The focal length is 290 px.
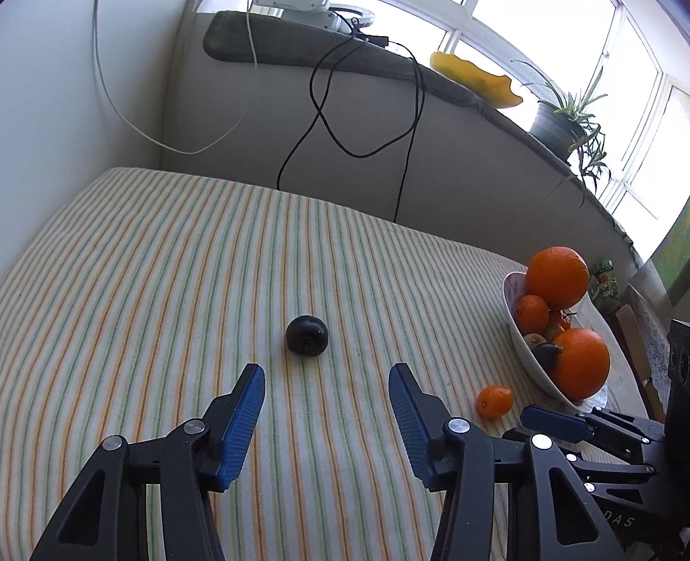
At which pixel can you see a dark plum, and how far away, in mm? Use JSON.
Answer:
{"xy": [306, 334], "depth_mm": 154}

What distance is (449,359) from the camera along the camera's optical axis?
19.8 centimetres

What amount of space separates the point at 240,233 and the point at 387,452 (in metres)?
0.182

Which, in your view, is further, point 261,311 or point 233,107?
point 233,107

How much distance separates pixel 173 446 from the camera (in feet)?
0.201

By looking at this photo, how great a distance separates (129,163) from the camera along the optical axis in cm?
27.8

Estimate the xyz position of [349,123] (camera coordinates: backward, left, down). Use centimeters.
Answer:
(-39.9, -1.0, -23.9)

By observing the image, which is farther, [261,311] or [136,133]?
[136,133]

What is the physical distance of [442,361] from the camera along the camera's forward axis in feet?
0.638

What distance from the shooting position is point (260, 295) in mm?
179

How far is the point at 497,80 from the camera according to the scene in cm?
35.1

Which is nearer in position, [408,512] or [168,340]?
[408,512]

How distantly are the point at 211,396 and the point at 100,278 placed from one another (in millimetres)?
108

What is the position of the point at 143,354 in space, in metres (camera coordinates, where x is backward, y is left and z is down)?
(-0.121, 0.103, 0.037)

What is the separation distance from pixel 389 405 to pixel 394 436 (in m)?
0.019

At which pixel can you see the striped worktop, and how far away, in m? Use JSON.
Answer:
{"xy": [144, 283], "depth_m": 0.149}

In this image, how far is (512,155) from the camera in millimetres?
457

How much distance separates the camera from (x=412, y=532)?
3.91 inches

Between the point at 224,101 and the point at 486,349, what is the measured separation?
45.2cm
